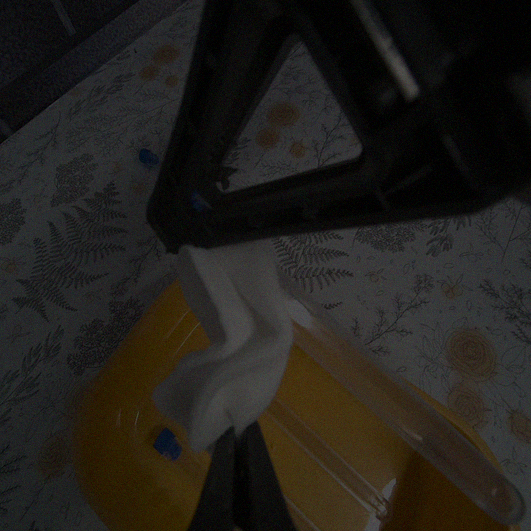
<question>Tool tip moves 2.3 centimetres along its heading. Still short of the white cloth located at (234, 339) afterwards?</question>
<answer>no</answer>
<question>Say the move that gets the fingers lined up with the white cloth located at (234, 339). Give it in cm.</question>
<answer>0.0 centimetres left, then 2.5 centimetres up</answer>
